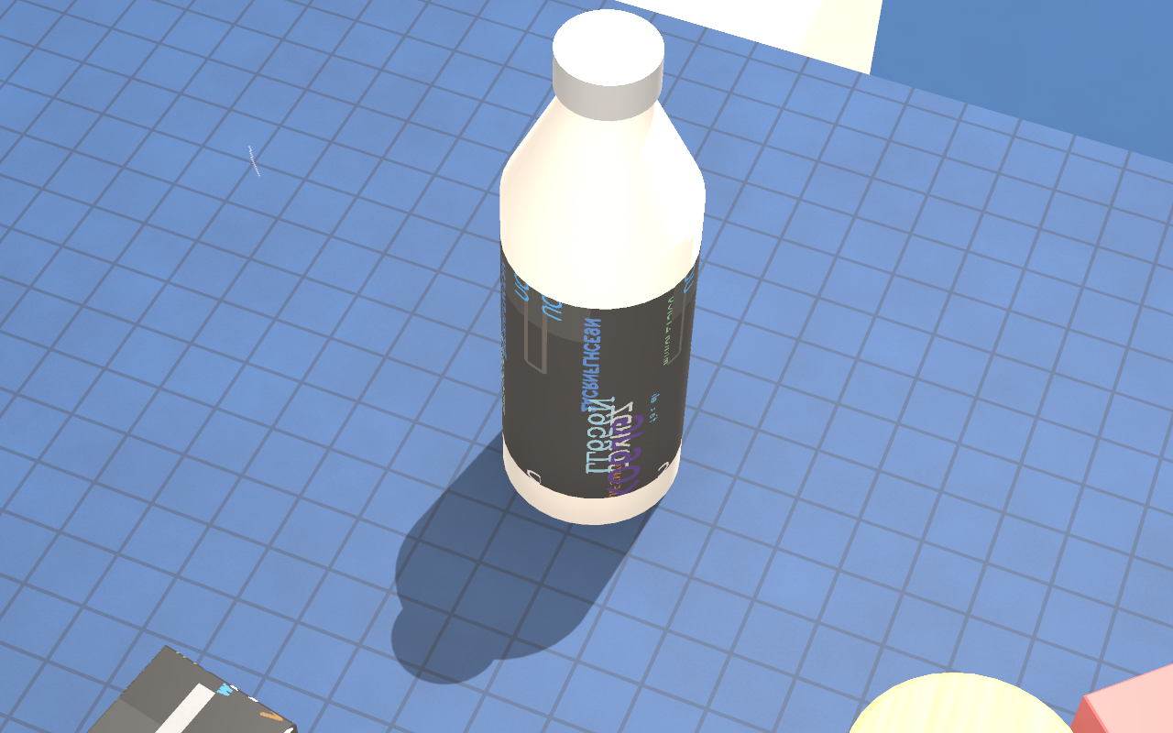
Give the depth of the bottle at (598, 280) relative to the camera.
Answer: 59.0 cm
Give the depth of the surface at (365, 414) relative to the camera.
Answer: 71.1 cm
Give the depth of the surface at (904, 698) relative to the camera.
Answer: 53.3 cm
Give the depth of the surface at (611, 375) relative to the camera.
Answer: 62.4 cm
